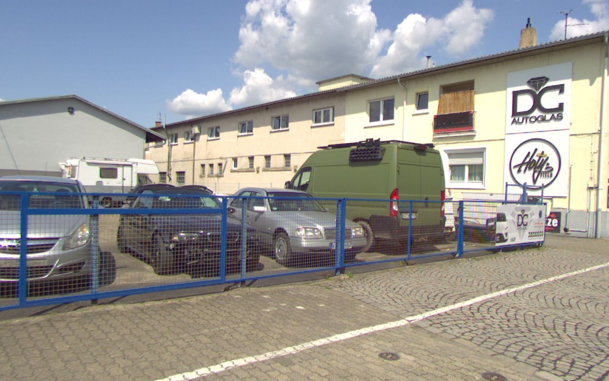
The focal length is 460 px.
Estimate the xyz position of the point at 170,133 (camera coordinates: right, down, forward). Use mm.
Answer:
(-12989, -5283, 44086)

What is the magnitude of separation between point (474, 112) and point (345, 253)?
15319 mm

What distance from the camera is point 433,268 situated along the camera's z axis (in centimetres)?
861

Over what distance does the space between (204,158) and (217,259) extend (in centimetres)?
3266

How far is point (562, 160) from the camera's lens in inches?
714

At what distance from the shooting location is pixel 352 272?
7.96 m

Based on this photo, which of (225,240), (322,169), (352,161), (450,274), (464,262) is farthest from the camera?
(322,169)

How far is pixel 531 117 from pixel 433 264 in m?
12.6

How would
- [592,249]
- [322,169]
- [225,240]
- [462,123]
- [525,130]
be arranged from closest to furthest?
[225,240] < [322,169] < [592,249] < [525,130] < [462,123]

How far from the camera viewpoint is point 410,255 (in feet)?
33.9

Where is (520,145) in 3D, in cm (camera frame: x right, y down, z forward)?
(898, -177, 1926)

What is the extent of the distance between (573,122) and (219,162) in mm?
26168

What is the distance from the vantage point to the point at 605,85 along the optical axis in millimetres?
17180

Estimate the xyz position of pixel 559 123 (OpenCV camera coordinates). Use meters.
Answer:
(9.99, -2.52, 18.22)

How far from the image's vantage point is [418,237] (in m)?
10.7

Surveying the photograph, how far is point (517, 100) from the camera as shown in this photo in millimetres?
19536

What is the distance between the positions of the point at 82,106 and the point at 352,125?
62.8 ft

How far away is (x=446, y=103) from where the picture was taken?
21.7 meters

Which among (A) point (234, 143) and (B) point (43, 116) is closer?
(B) point (43, 116)

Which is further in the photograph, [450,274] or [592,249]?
[592,249]

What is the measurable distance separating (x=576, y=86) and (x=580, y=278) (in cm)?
1227

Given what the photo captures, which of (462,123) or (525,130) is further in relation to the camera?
(462,123)

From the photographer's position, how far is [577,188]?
17.8 meters
